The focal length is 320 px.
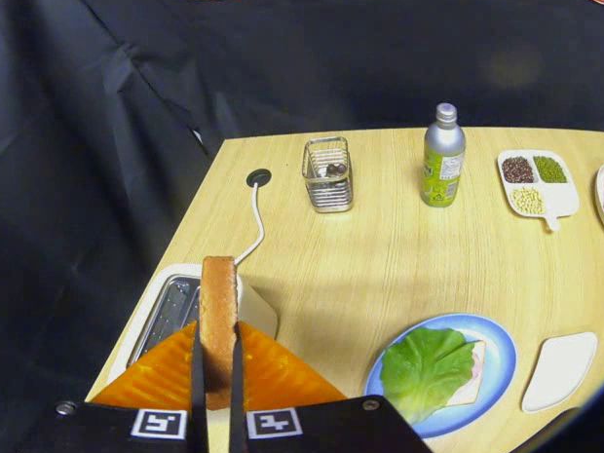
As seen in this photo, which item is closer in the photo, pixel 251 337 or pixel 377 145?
pixel 251 337

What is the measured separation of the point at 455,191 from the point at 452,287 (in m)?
0.174

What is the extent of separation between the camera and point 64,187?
0.662m

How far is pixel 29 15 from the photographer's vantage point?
0.412 metres

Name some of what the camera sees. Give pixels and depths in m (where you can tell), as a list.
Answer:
- wire basket (328, 174)
- blue plate (498, 369)
- toaster (181, 311): 0.357 m
- wooden table (386, 262): 0.486 m
- white tray (559, 371)
- leafy greens (425, 369): 0.341 m

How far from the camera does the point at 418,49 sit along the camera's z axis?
0.547 metres

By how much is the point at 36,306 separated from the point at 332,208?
0.768 meters

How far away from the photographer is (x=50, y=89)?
564 mm

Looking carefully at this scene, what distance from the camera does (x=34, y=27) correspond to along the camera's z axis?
0.445 meters

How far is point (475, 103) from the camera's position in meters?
0.611

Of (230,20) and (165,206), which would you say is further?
(165,206)

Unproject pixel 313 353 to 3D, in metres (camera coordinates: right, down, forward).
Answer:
(0.025, 0.203, 0.421)

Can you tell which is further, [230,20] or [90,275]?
[90,275]

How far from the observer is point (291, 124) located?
913mm

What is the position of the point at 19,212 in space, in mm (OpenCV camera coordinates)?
(-662, -20, 545)

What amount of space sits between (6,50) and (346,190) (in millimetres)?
876

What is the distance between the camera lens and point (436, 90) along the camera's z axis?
627 millimetres

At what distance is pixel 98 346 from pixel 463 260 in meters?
0.968
